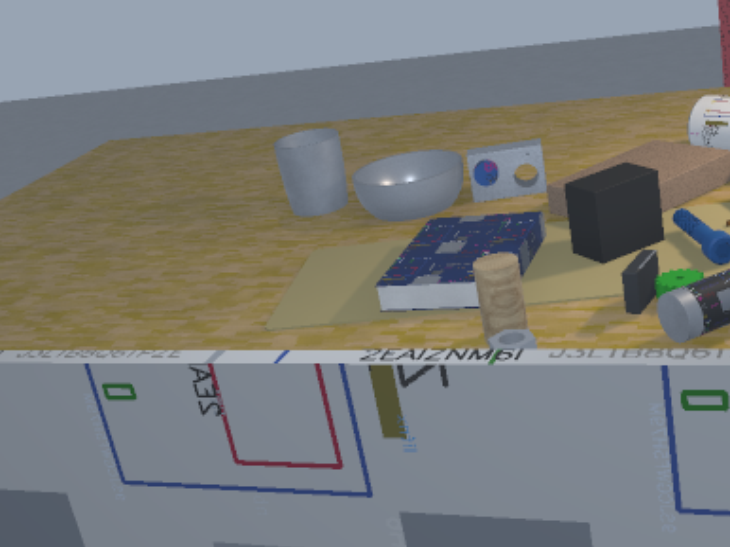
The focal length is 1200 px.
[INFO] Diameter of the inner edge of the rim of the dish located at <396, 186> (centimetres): 13.3
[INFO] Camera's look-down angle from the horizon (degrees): 20
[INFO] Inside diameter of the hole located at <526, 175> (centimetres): 3.1
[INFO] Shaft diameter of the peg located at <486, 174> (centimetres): 3.1
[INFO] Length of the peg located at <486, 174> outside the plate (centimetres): 1.3
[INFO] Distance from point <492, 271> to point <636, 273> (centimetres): 13.5
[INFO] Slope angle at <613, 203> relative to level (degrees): 90
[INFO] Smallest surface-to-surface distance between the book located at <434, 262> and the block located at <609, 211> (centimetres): 4.2
